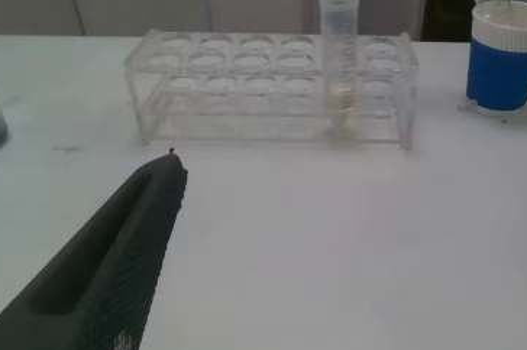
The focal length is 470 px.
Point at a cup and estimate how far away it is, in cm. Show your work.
Position in the image: (516, 25)
Opposite edges: (508, 112), (519, 1)
Span in pixels = √((519 − 508)² + (112 − 1)²) = 112 px
True span ≈ 10.3 cm
Depth = focal length × true span / span in pixels = 470 × 10.3 / 112 = 43.2 cm
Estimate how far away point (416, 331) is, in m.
0.27
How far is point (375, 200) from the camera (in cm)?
36.0
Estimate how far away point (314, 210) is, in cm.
35.0
